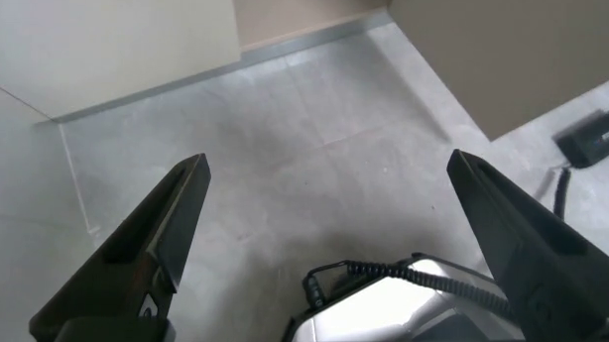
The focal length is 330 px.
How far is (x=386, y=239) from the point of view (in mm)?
733

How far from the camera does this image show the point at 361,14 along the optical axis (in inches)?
27.55

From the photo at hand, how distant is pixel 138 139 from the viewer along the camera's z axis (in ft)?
2.253

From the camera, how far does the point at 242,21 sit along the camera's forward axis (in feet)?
2.102

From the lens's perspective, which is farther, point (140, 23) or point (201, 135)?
point (201, 135)

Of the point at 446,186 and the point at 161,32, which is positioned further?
the point at 446,186

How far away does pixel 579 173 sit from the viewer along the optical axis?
826 millimetres

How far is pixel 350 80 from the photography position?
787 millimetres

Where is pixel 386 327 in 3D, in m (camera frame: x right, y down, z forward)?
(0.118, 0.225, 0.456)

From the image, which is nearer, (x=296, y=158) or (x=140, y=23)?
(x=140, y=23)

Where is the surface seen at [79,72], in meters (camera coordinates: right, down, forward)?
(-0.343, -0.150, 0.495)

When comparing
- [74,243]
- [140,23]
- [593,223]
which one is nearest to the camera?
[140,23]

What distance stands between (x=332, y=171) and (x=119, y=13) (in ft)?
1.593

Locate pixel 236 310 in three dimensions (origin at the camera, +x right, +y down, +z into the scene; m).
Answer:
(-0.139, 0.288, 0.659)

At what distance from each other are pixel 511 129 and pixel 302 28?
462 mm

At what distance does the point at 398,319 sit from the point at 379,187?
34.2cm

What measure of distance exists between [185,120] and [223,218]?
229 millimetres

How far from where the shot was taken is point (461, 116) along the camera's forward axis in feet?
2.737

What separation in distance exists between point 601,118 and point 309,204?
811mm

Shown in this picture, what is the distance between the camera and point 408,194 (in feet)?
2.499

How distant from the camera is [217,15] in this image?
49.8 cm

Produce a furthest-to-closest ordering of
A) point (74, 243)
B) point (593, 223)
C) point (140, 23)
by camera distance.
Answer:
1. point (593, 223)
2. point (74, 243)
3. point (140, 23)

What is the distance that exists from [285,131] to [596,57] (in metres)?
0.542
